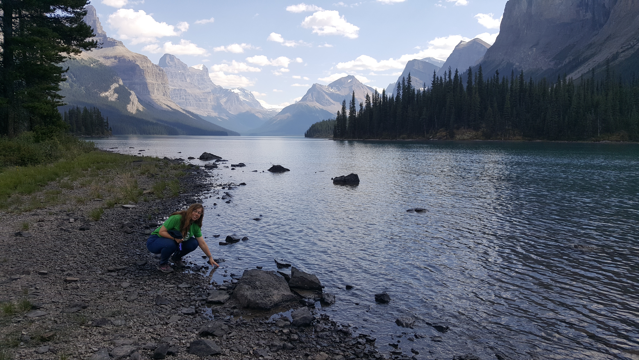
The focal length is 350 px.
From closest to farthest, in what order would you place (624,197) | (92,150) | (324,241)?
(324,241)
(624,197)
(92,150)

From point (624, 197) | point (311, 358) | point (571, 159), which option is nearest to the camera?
point (311, 358)

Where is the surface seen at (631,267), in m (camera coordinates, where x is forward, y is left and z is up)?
(15.60, -13.93, -3.90)

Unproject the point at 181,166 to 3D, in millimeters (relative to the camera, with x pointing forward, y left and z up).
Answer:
(55031, 21686, 2109)

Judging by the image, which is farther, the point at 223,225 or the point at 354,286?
the point at 223,225

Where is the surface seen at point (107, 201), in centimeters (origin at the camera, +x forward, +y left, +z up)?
(2380, 1440, -147)

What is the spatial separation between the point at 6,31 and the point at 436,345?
1912 inches

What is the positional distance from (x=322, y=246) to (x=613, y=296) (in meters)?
12.3

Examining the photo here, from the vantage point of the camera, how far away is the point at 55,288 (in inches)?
433

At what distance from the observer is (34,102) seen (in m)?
36.5

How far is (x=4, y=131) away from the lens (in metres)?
39.8

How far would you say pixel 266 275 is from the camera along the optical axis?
41.7 feet

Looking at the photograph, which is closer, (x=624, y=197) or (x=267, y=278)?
(x=267, y=278)

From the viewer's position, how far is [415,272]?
15.3 meters

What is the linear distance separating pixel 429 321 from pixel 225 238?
12.5m

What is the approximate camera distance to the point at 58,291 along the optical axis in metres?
10.8

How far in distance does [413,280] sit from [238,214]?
15526mm

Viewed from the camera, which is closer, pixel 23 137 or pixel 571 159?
pixel 23 137

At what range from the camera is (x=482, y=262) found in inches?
653

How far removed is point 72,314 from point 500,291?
14104mm

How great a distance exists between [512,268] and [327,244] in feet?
29.5

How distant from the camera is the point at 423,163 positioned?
227 feet

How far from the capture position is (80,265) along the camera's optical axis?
13.4m
